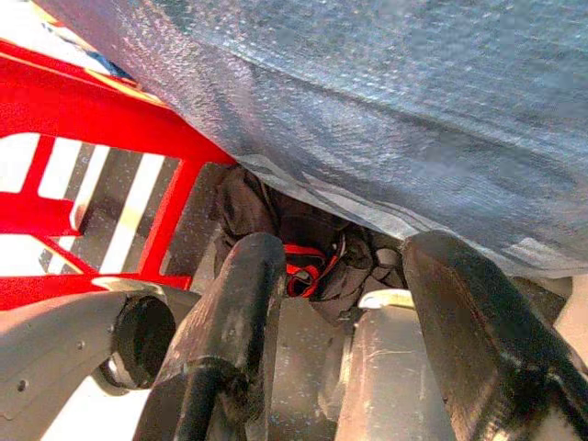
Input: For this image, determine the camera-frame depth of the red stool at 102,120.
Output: The camera is 18.5 in from the red stool at 102,120.
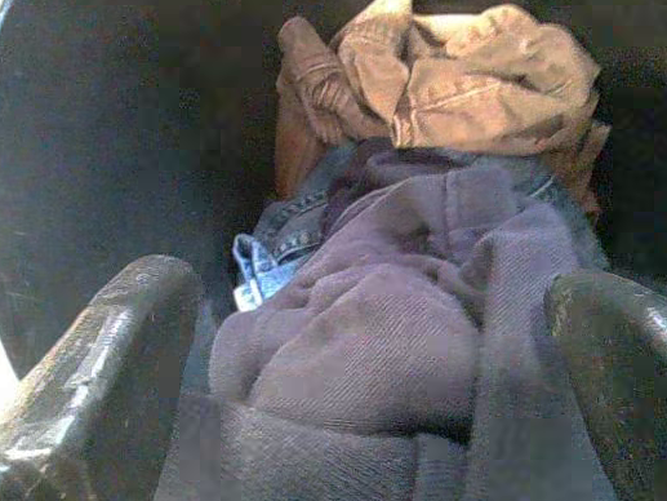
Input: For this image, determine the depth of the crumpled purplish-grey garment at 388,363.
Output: The camera is 4.3 in from the crumpled purplish-grey garment at 388,363.
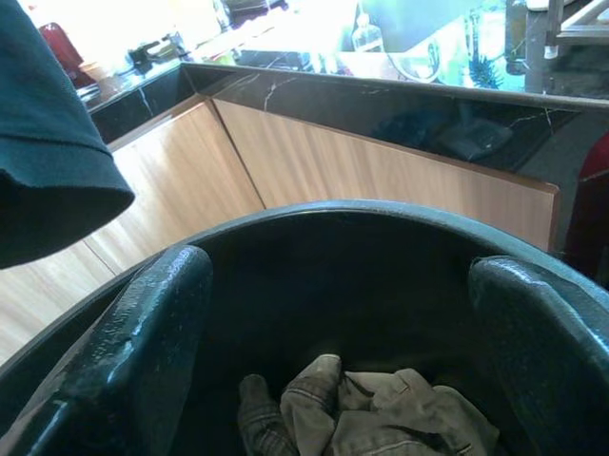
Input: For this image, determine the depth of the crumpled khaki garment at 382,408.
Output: The camera is 10.4 in from the crumpled khaki garment at 382,408.
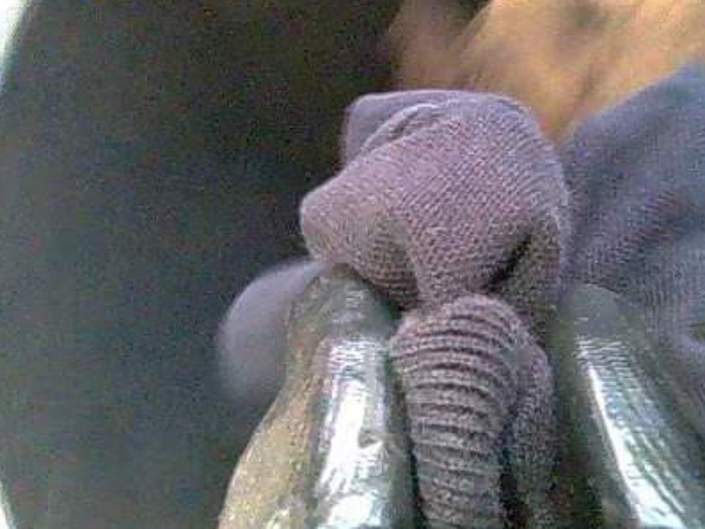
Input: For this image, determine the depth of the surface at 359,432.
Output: The camera is 2.4 in from the surface at 359,432.
